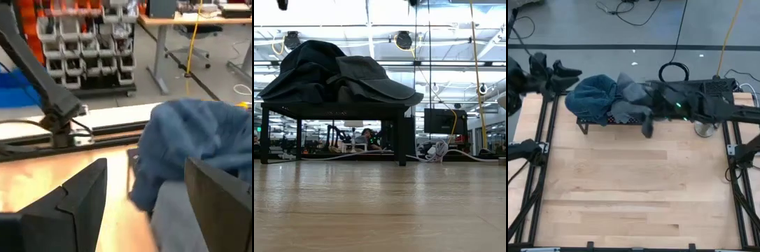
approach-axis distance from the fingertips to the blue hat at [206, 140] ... 15.9 centimetres
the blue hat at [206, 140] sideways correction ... right by 9.2 centimetres
